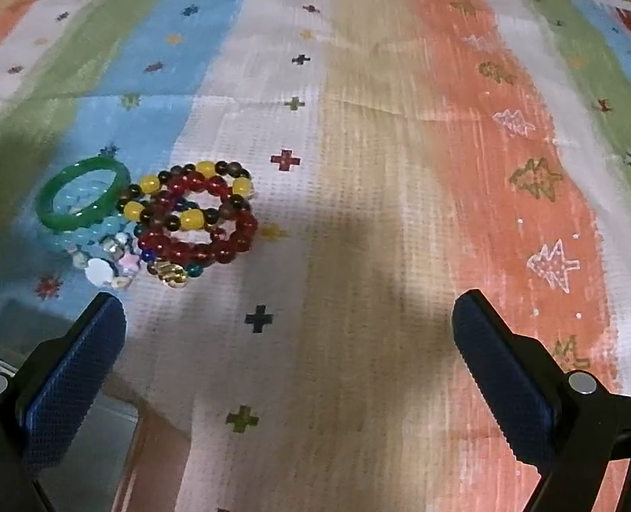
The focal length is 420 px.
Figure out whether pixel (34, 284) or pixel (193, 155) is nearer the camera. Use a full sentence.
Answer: When pixel (193, 155) and pixel (34, 284) are compared by distance to the camera, the closer is pixel (34, 284).
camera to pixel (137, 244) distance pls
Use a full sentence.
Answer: The distance between the lens and pixel (137, 244) is 9.8 inches.
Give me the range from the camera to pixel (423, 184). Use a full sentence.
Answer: The photo places pixel (423, 184) at a depth of 10.8 inches.
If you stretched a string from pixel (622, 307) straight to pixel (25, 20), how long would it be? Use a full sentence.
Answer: The distance of pixel (622, 307) from pixel (25, 20) is about 29.0 inches.
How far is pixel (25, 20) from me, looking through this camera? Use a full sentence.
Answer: The range from the camera to pixel (25, 20) is 15.9 inches.
